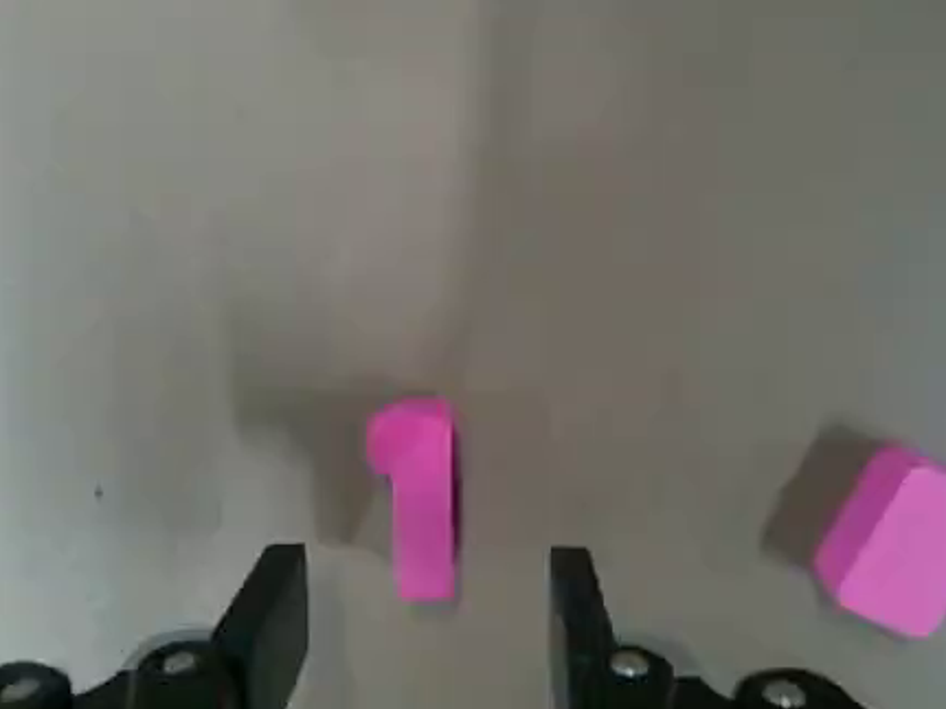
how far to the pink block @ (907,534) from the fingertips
Looks like 94 millimeters.
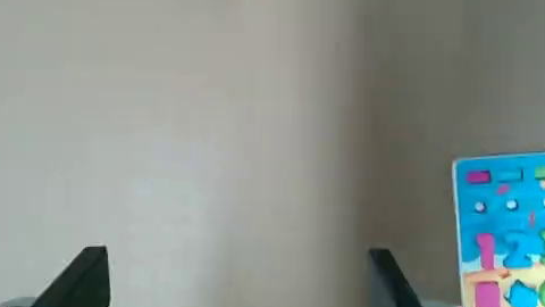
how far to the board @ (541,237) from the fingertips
Looks like 437 millimeters.
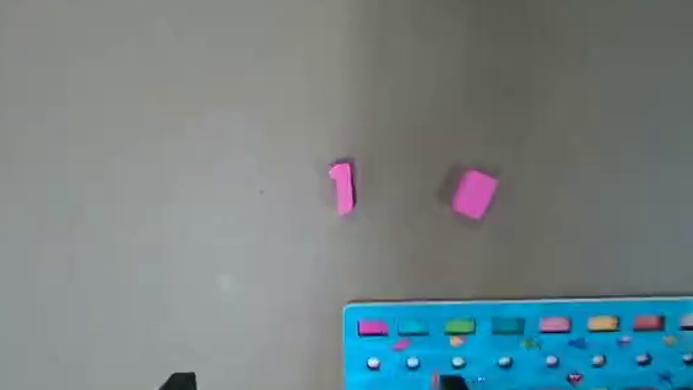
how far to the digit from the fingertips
Looks like 220 millimeters.
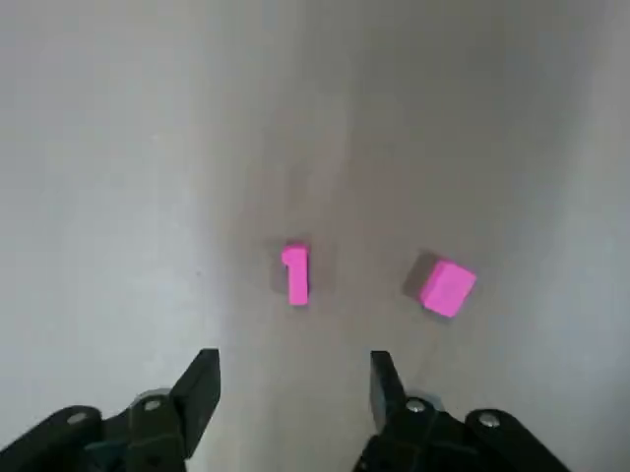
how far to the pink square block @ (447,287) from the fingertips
Looks like 130 millimeters.
